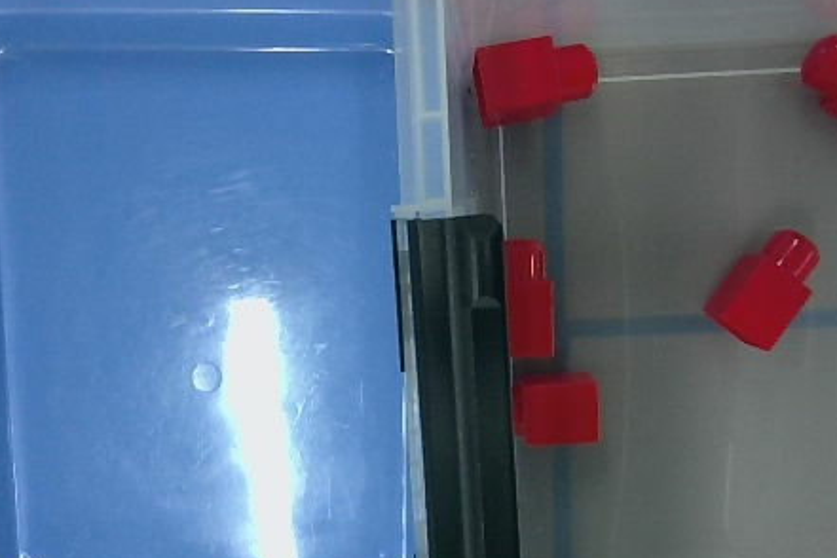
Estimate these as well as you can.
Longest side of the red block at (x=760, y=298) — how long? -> about 58 mm
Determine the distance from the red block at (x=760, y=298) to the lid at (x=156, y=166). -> about 309 mm
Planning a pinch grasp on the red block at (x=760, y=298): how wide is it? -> about 37 mm
